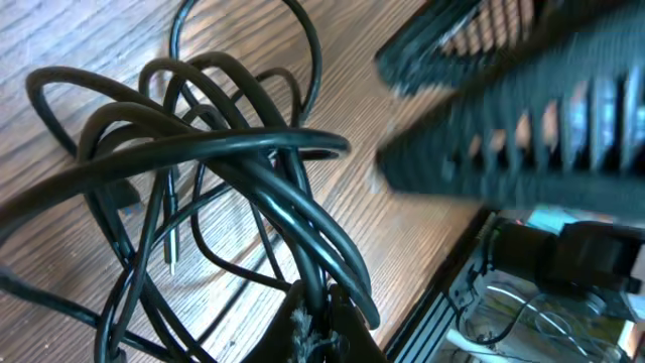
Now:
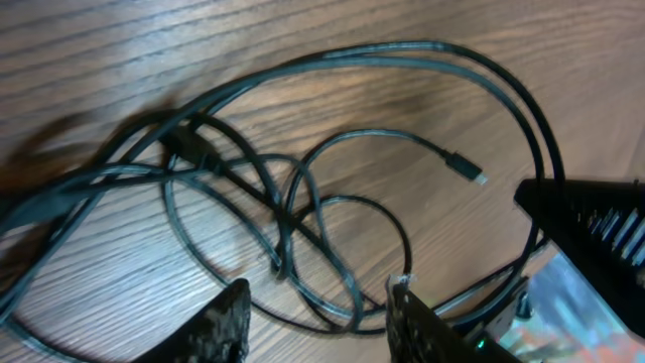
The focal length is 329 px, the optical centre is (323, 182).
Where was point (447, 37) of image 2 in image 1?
out of view
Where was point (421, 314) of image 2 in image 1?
on the gripper
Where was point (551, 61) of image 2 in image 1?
out of view
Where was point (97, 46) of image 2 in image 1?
out of view
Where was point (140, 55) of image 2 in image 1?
out of view
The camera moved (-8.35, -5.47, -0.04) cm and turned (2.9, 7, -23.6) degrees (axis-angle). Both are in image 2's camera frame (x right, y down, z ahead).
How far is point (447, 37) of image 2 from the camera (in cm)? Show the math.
Same point in image 1: out of view, so can't triangulate
Depth ≈ 24.4 cm
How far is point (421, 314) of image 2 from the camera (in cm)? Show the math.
Same point in image 1: it moves with the camera, so can't triangulate
Depth ≈ 7.2 cm
